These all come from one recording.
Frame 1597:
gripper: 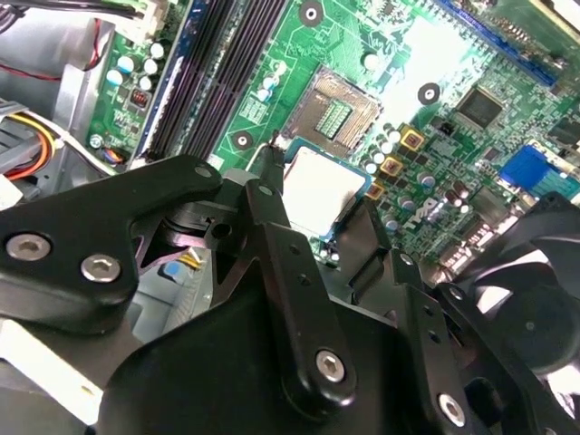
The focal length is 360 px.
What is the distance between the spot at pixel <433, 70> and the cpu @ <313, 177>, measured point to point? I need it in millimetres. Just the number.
97
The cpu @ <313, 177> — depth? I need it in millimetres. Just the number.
148
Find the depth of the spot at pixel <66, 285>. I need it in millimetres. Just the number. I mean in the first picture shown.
60
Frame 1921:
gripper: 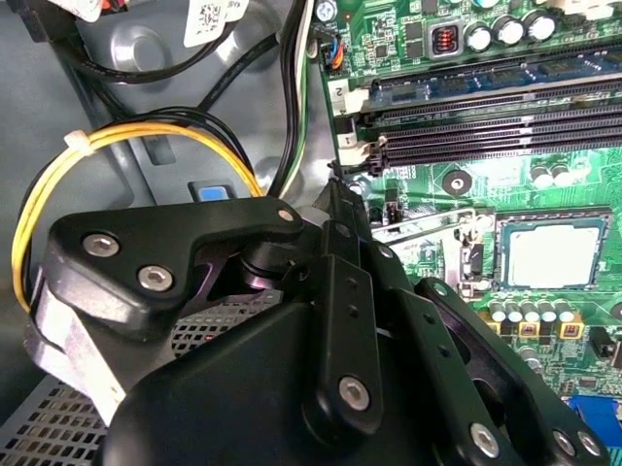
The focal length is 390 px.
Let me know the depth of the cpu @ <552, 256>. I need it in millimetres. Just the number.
166
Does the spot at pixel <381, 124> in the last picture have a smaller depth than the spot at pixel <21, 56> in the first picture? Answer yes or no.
Yes.
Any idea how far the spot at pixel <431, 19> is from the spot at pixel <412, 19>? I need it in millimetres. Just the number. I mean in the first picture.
9
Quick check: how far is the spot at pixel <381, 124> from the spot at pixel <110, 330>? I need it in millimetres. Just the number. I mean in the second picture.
124
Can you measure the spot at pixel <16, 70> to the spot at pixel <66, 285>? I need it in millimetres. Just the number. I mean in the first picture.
202
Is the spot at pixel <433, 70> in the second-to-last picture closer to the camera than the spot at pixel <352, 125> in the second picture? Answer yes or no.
No.
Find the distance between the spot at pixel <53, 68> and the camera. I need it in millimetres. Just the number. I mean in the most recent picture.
160
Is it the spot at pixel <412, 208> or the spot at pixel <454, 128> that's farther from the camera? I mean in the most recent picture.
spot at pixel <412, 208>
